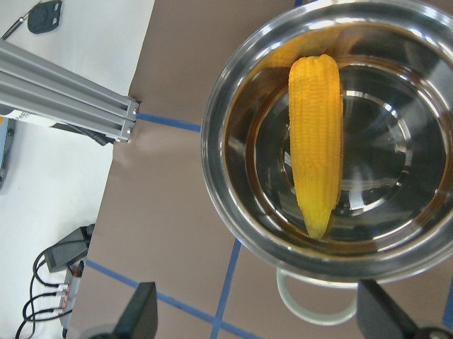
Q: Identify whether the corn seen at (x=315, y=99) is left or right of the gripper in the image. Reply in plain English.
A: With the gripper as reference, the corn seen at (x=315, y=99) sits to the right.
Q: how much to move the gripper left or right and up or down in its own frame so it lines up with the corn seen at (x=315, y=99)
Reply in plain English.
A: To center the corn seen at (x=315, y=99) on the tool axis, the gripper moves 69 mm to the right and 109 mm up.
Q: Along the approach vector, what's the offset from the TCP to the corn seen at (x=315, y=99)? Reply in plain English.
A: Counting only the direction the gripper points, the corn seen at (x=315, y=99) is ahead of the jaw tips by 159 mm.
